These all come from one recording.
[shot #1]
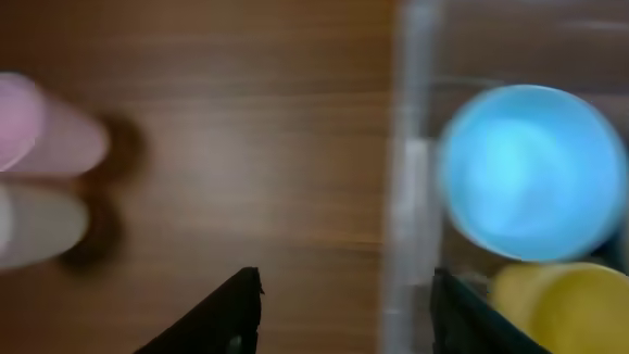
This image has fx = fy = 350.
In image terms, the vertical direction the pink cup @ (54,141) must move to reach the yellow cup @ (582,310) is down.
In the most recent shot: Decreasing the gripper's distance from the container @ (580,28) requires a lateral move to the right.
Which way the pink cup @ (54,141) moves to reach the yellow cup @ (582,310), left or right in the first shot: right.
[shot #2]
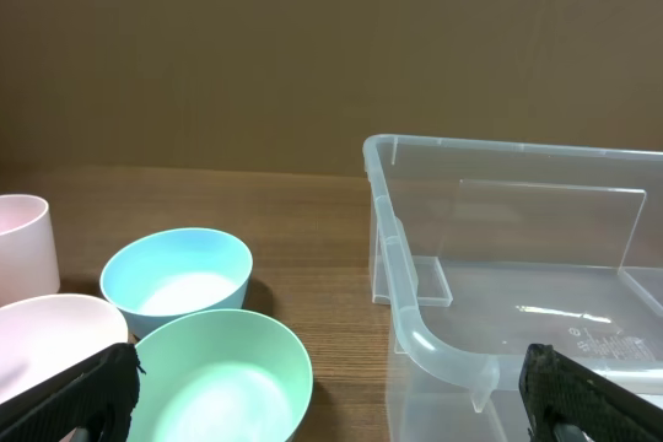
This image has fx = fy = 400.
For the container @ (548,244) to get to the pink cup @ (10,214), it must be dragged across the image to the left.
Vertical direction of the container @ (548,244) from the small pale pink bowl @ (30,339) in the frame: up
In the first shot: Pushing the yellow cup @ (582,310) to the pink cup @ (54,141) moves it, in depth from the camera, farther
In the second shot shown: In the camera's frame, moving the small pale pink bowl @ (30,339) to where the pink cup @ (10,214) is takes 59 millimeters to the left, 92 millimeters up and 54 millimeters forward.
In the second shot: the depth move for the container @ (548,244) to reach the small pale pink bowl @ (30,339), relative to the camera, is closer
